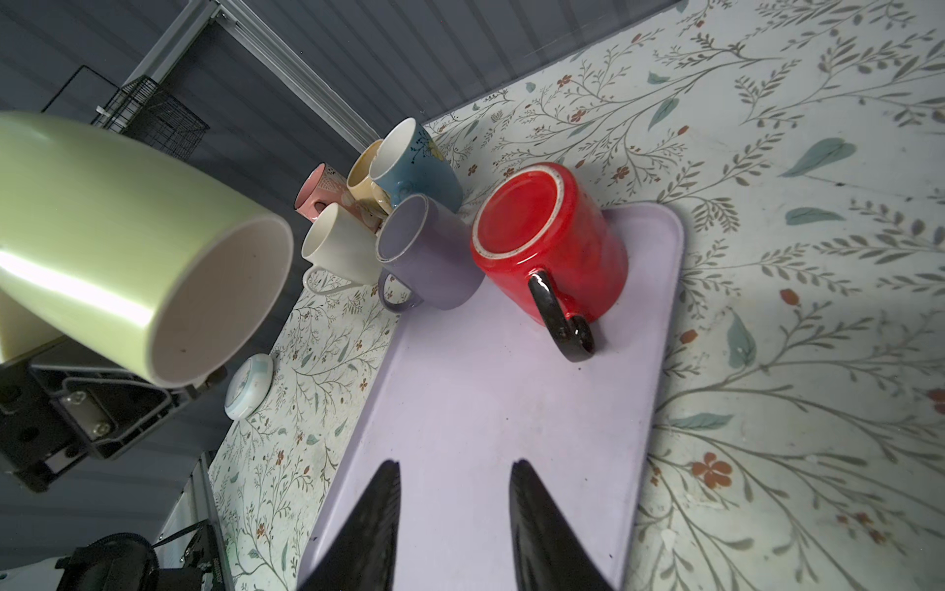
Prompt: If a flash went off at the camera, which object would its light reach first, the red mug at (549,251) or the white mug at (339,241)?
1) the red mug
2) the white mug
Response: 1

Prompt: Would the white mug at (339,241) need a longer hook than the red mug at (549,251) to pull it in to the camera?
1) yes
2) no
Response: 1

Prompt: If the wrist rolled 180 degrees so the camera is upside down, would the black handle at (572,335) show up to the right or left of the white mug at (339,241)?
1) left
2) right
Response: 1

Prompt: If the image were mirrored left-to-right, which side would the white mug at (339,241) be on relative to the black handle, right or left?
1) left
2) right
Response: 2

